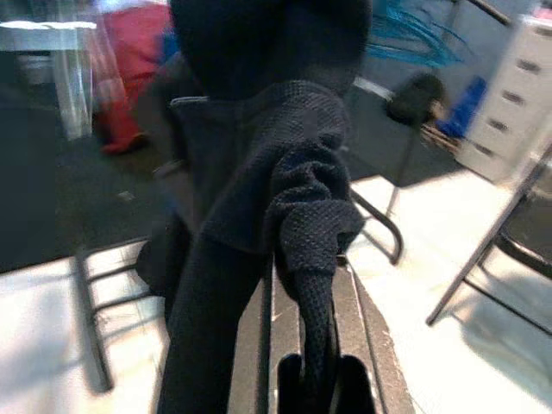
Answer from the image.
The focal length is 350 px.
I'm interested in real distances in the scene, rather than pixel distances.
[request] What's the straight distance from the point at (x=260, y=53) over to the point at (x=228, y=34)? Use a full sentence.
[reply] In the real scene, the point at (x=260, y=53) and the point at (x=228, y=34) are separated by 1.3 centimetres, point to point.
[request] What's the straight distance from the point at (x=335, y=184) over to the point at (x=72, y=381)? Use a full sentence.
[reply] In the real scene, the point at (x=335, y=184) and the point at (x=72, y=381) are separated by 93.6 centimetres, point to point.
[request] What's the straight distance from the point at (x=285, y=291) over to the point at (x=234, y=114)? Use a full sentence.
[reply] In the real scene, the point at (x=285, y=291) and the point at (x=234, y=114) are separated by 8.9 centimetres, point to point.
